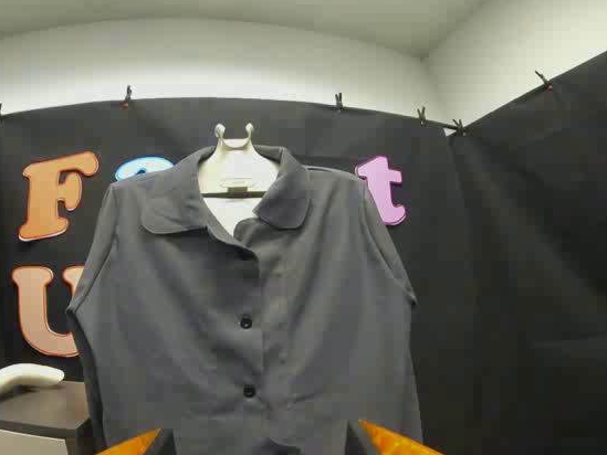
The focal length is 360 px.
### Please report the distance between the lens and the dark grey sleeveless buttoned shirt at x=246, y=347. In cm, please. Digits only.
41.2

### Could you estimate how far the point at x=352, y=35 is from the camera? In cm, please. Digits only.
243.3

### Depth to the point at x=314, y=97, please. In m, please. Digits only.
1.457

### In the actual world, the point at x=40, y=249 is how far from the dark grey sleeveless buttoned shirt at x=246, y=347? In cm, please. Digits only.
94.8

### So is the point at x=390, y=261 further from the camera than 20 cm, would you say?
yes

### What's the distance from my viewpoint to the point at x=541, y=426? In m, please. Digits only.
0.841

